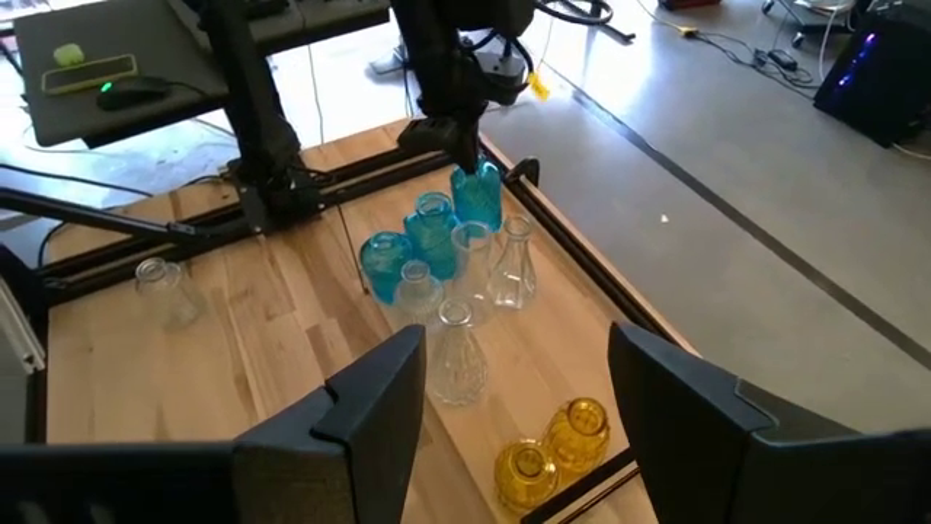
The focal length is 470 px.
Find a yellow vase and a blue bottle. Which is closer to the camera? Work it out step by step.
Yellow vase: pixel (525, 467), depth ≈ 41.0 cm
Blue bottle: pixel (476, 187), depth ≈ 57.0 cm
Compare the depths: 41.0 < 57.0
Closer to the camera: yellow vase
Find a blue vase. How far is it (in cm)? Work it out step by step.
Position in the image: (386, 253)
Endpoints: (371, 287), (395, 232)
Size in the image = √((395 − 371)² + (287 − 232)²) = 60 px
Physical size ≈ 7.6 cm
Distance from the camera = focal length × physical size ÷ size in the image = 470 × 7.6 ÷ 60 = 59.5 cm
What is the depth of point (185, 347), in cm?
64.1
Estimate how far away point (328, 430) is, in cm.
6.0
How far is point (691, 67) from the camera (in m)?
2.828
